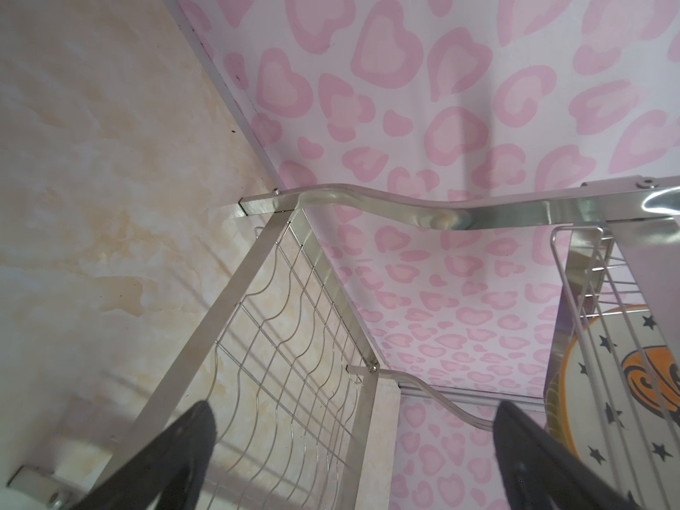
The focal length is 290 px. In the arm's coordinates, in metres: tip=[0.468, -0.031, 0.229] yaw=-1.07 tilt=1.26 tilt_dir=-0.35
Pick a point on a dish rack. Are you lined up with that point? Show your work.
Dish rack: pixel (291, 385)
Going straight down, the gripper lands at: (33, 371)
Error right in the image ≈ 0.272 m
Error up in the image ≈ -0.058 m
Image right, in the arm's axes = (cos(yaw), sin(yaw)) = (cos(-1.07), sin(-1.07)) = (0.480, -0.877)
Image up, in the arm's axes = (-sin(yaw), cos(yaw)) = (0.877, 0.480)
Move = error right × image right + error up × image up = 0.272 × (0.480, -0.877) + (-0.058) × (0.877, 0.480) = (0.080, -0.266) m
Target = tip + move = (0.468, -0.031) + (0.080, -0.266) = (0.548, -0.297) m
Length of the move = √(0.080² + (-0.266)²) = 0.278 m
Lined up (within 0.02 m)? 0.278 ≥ 0.02, so no
